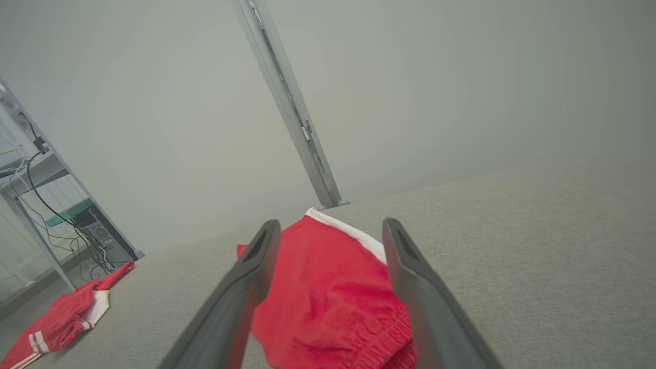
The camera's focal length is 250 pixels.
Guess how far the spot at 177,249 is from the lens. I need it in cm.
Approximately 59.9 centimeters.

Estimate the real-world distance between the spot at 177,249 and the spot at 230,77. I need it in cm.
Approximately 46.6 centimeters.

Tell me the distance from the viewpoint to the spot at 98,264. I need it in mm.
Approximately 1685 millimeters.

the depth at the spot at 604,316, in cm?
Approximately 16.9 centimeters.

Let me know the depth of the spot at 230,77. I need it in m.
Approximately 0.690 meters.

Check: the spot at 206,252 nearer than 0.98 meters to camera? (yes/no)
Yes.

